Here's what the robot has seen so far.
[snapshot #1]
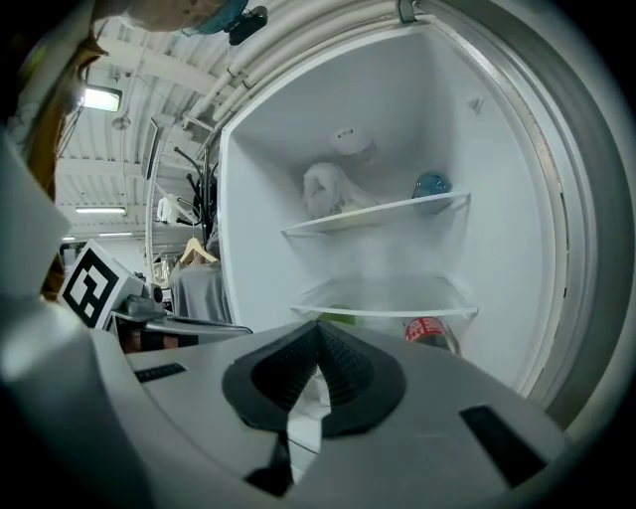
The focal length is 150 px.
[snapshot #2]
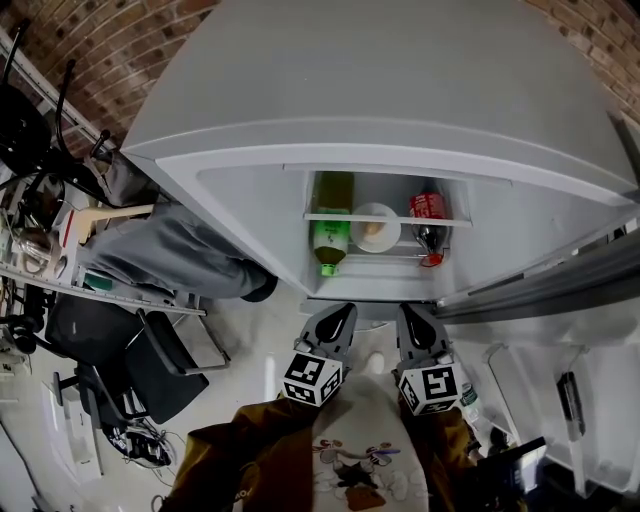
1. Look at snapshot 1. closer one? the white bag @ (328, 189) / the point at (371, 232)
the white bag @ (328, 189)
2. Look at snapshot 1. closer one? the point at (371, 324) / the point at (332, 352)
the point at (332, 352)
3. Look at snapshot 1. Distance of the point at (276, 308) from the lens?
33.9cm
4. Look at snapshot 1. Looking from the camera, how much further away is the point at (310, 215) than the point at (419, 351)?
42.3cm
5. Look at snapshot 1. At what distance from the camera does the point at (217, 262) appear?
52.0cm
